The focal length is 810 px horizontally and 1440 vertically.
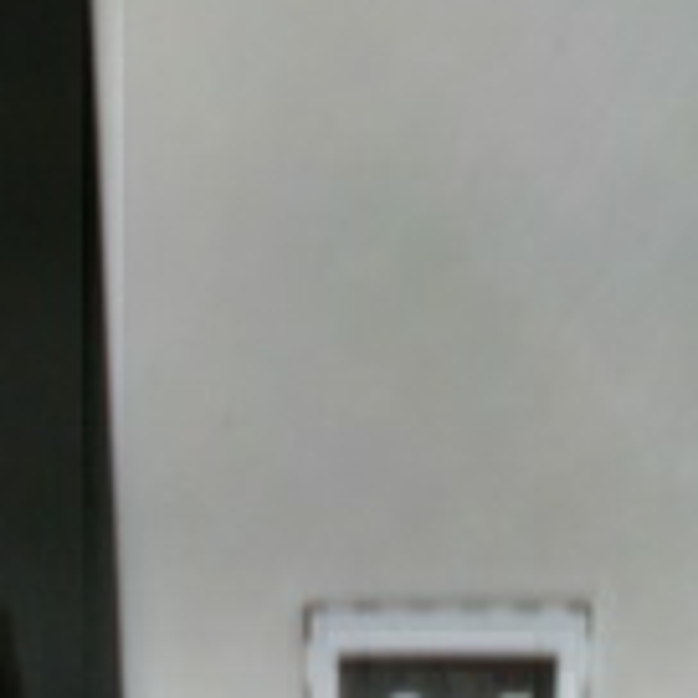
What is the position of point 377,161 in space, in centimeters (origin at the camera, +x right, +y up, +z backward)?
(0.2, 0.9, -6.6)

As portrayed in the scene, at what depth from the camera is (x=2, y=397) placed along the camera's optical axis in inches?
11.03

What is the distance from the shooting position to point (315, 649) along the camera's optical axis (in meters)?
0.076

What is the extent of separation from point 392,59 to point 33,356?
237 mm

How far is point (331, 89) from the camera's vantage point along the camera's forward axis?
6.6 cm

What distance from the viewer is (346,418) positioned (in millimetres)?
71

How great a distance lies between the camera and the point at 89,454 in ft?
0.908

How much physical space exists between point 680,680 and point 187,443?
0.045 meters

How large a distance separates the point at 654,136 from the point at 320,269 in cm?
2.8

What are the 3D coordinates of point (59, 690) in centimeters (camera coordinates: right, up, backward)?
(-10.3, -6.8, -29.9)

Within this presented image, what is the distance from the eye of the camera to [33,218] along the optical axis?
26.5cm

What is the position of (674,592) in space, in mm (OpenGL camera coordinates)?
(28, -12, -70)

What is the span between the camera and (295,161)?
0.068 metres

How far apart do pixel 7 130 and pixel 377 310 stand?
22.4 centimetres

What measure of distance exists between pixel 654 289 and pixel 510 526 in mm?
17

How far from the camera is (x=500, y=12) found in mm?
63

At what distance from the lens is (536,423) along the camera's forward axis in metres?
0.069
